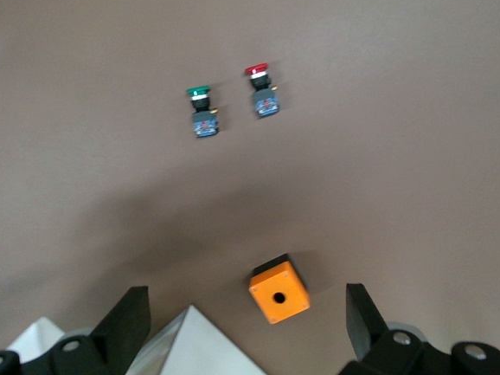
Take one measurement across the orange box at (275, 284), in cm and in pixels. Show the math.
Actual size: about 9.5 cm
Endpoints: (265, 264), (290, 315)
Apparent size = sqrt((290 - 265)^2 + (315 - 264)^2) = 57 px
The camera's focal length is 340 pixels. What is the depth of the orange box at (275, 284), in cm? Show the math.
Depth = focal length * actual size / apparent size = 340 * 9.5 / 57 = 56.7 cm
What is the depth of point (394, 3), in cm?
50.1
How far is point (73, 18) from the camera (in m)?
0.535
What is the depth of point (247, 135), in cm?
56.0
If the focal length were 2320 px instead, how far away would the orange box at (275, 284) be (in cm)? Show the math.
Depth = focal length * actual size / apparent size = 2320 * 9.5 / 57 = 386.7 cm
